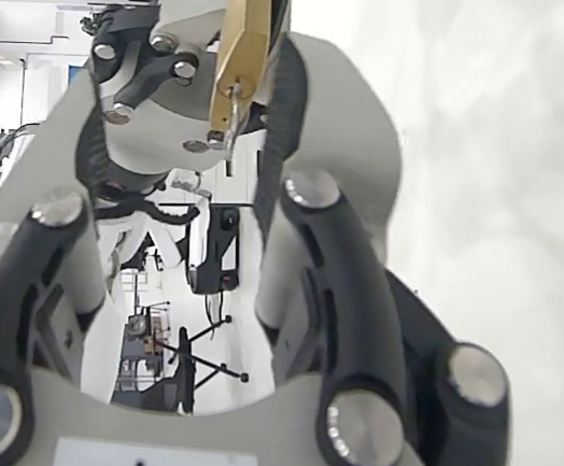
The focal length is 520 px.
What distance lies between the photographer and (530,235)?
0.28m

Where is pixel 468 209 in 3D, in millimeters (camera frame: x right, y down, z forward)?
(105, -16, 323)

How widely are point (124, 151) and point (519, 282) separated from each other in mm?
203

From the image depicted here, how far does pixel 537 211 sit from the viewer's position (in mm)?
275

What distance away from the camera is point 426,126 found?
0.35 meters

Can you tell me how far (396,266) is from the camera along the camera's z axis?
1.346ft

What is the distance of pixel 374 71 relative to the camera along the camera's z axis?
39.4 centimetres

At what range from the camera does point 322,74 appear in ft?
0.33

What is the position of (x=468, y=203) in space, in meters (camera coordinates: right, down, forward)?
(0.105, -0.019, 0.322)

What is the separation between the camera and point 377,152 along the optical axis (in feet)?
0.36

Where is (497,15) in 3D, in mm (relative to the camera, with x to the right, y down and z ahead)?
(114, -111, 270)

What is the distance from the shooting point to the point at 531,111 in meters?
0.27

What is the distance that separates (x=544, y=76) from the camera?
25.2 cm
